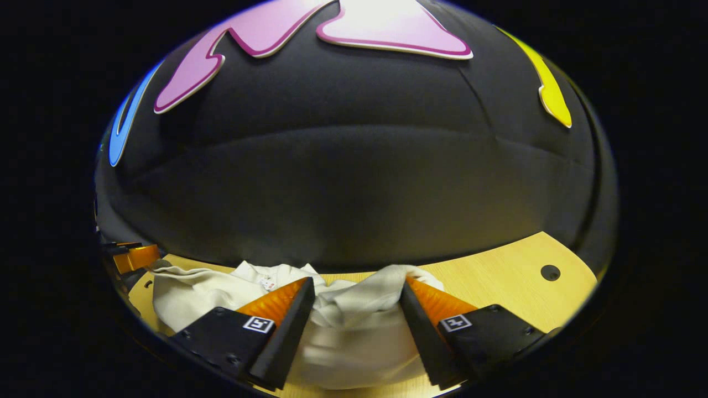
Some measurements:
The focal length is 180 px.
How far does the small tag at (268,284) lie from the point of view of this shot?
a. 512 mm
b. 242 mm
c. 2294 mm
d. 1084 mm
b. 242 mm
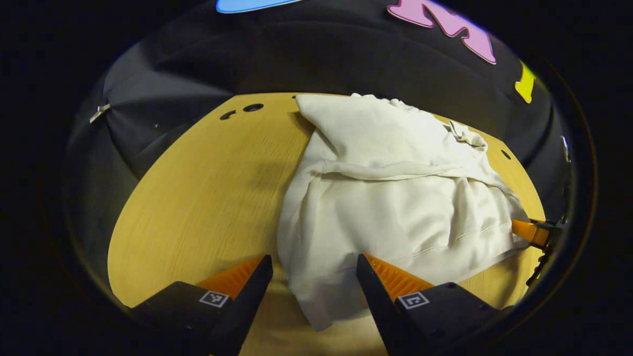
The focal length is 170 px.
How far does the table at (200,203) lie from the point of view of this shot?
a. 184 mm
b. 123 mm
a. 184 mm
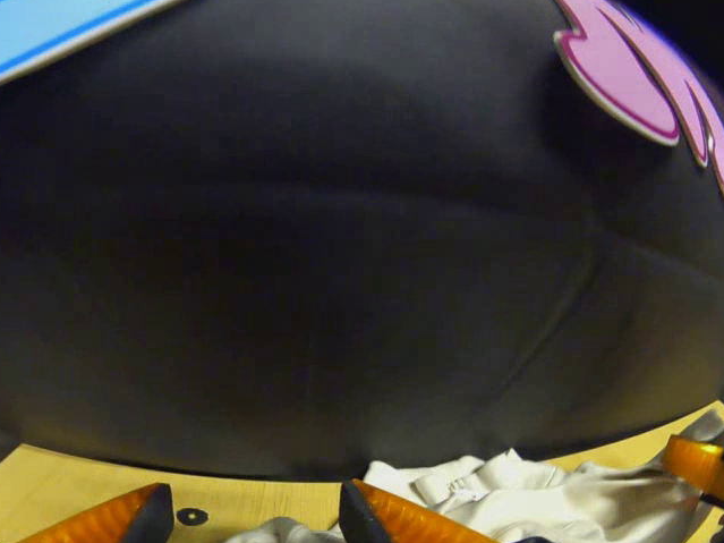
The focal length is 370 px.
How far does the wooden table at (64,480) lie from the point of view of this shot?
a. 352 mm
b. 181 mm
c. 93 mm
b. 181 mm
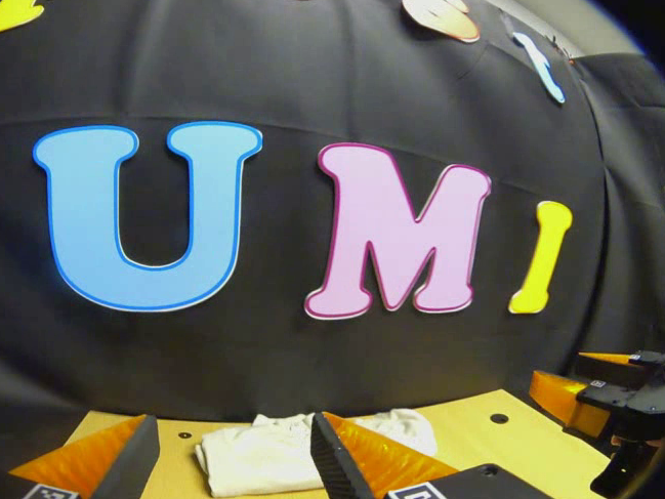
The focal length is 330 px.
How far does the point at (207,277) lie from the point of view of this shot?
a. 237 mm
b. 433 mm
b. 433 mm
